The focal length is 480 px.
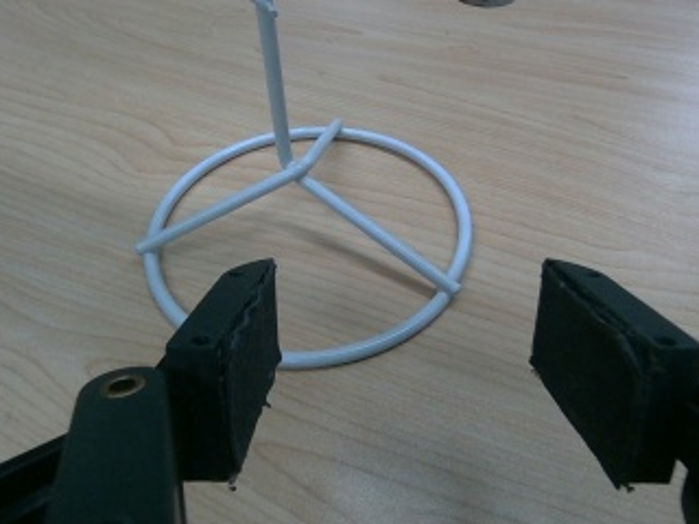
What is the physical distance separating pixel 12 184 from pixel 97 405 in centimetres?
21.8

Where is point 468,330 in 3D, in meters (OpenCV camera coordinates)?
(0.043, 0.025, 0.169)

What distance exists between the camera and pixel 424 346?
16.5cm

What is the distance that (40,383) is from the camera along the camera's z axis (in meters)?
0.161

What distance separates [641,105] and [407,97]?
132 mm

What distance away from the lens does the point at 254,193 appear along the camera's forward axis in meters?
0.184

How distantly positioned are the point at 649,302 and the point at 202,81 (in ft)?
0.866

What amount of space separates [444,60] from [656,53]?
5.54 inches

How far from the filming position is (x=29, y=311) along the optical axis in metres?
0.180

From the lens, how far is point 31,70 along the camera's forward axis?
0.304 meters

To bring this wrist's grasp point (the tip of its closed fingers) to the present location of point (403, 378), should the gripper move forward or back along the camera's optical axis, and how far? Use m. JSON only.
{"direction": "forward", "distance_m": 0.045}

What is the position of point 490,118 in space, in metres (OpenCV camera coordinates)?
(0.077, -0.078, 0.255)

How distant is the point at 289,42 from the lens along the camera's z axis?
1.059 ft

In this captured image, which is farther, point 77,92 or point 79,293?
point 77,92

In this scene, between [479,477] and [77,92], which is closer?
[479,477]

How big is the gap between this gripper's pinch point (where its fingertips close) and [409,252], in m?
0.066

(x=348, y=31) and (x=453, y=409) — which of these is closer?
(x=453, y=409)

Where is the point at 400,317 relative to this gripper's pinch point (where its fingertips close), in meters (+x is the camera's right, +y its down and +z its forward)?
(0.006, 0.014, 0.061)

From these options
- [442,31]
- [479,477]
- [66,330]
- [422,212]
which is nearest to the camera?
[479,477]

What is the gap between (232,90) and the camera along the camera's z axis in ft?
0.926

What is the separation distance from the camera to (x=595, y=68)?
0.949 ft

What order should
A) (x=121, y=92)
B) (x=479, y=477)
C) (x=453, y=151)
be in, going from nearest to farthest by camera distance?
(x=479, y=477), (x=453, y=151), (x=121, y=92)

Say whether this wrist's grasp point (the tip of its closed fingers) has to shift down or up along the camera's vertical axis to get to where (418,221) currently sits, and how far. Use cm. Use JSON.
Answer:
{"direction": "up", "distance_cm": 2.4}

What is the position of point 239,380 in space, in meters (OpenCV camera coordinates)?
(-0.017, 0.019, 0.075)

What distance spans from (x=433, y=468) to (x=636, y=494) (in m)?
0.058

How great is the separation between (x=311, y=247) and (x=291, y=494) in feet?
0.311

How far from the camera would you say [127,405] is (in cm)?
6.3
